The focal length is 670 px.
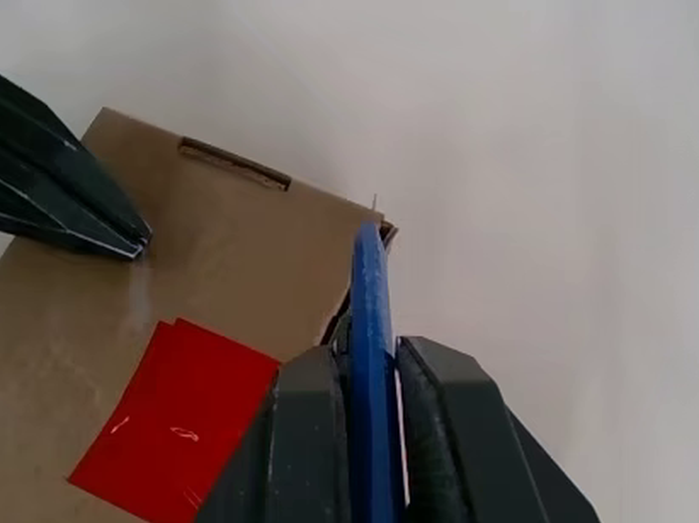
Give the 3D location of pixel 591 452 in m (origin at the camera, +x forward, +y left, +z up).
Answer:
(0.202, -0.074, -0.059)

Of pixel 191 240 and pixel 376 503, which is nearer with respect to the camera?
pixel 376 503

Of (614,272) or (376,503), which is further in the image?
(614,272)

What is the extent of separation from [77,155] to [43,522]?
7.9 centimetres

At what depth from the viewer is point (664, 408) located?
0.20 m

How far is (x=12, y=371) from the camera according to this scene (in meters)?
0.14

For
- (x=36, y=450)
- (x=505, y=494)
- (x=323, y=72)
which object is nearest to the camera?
(x=505, y=494)

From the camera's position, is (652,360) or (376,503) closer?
(376,503)

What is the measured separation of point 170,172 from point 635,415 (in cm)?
15.5

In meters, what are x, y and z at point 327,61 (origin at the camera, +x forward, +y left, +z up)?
(0.266, 0.009, 0.077)

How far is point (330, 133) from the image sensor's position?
253 millimetres

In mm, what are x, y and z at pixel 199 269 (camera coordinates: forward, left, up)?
(150, 34, -2)

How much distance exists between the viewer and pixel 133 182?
0.16 meters

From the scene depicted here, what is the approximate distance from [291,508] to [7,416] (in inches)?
3.66

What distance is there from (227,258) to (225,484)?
0.09 meters

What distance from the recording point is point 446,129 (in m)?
0.25

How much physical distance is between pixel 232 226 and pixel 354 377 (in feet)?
0.26

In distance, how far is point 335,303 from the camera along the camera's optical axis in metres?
0.14

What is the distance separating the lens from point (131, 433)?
12.8cm

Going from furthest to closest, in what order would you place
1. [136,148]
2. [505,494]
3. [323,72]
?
[323,72]
[136,148]
[505,494]

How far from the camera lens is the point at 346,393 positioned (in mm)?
85

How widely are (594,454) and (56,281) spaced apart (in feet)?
0.52

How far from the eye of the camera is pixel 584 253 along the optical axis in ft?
0.74
